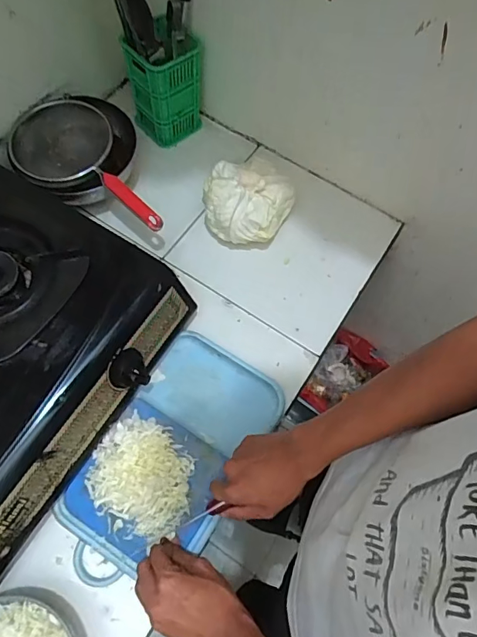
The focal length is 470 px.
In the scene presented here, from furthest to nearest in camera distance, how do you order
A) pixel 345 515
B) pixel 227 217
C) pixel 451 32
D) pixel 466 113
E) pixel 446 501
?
pixel 227 217, pixel 466 113, pixel 451 32, pixel 345 515, pixel 446 501

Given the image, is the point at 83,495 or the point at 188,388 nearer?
the point at 83,495

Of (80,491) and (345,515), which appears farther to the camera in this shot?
(80,491)

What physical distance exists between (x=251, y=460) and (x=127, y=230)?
0.46 m

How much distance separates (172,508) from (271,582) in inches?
34.93

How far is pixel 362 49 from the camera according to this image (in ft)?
2.01

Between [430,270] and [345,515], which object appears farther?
[430,270]

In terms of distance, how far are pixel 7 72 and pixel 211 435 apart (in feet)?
2.02

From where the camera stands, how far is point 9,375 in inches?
22.13

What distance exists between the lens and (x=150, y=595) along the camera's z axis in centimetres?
49.2

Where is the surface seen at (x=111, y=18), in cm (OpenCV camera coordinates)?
(-22.9, -53.9, 83.3)

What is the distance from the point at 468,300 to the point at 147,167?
2.184 feet

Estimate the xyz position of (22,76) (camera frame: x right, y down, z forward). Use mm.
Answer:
(-336, -376, 722)

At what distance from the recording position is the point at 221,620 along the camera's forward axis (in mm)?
470

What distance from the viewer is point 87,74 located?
0.85m

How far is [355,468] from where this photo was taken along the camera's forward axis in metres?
0.51

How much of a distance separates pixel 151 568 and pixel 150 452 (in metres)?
0.14

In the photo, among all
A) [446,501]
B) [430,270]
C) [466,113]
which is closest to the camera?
[446,501]

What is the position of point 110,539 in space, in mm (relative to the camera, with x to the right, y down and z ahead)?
(-160, 276, 587)

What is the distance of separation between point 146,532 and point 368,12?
68.6 centimetres

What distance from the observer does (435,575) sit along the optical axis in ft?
1.04

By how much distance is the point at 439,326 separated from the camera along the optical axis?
3.249 ft

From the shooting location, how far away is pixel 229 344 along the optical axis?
2.337ft
